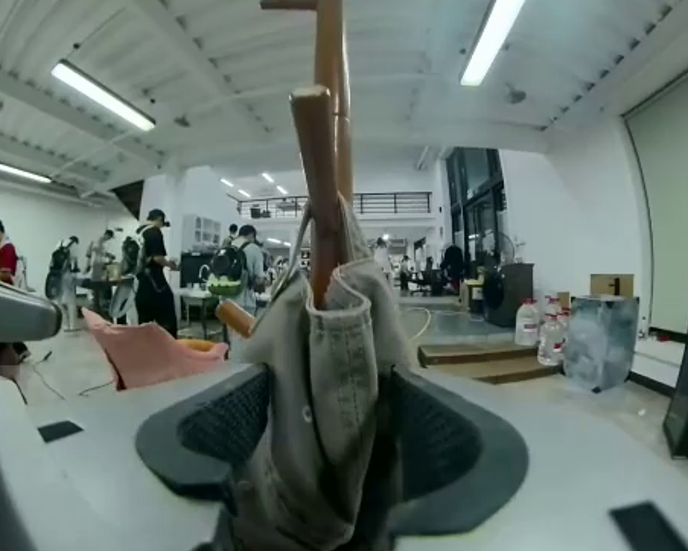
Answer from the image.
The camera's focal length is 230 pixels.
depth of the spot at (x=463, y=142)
~2.79 m
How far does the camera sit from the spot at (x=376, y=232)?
~8.05 m
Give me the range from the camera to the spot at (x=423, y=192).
~7.70 m
